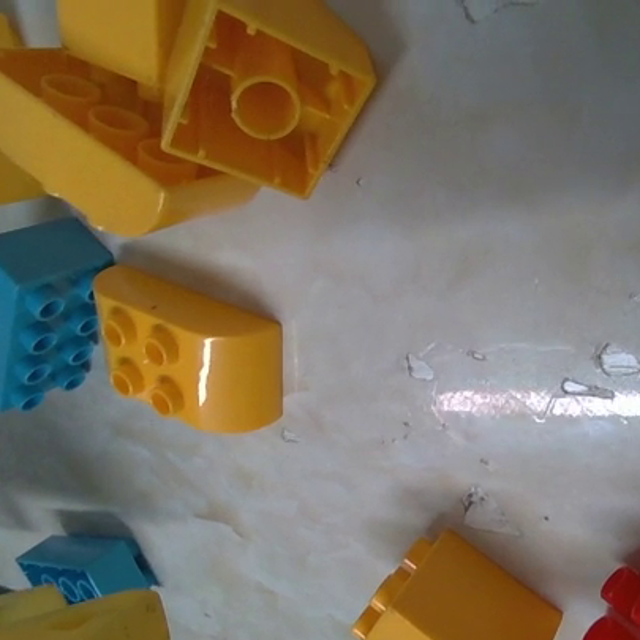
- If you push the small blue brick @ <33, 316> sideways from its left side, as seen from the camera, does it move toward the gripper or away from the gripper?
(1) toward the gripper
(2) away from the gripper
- (1)
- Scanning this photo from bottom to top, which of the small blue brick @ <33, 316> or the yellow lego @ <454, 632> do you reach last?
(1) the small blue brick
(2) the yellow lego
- (1)
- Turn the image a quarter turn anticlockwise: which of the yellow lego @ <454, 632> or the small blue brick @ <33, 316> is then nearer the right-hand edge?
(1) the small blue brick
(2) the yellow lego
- (2)
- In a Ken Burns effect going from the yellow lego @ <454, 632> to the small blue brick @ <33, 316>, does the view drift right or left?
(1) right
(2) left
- (2)
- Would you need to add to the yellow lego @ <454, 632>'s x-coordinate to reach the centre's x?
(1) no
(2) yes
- (1)
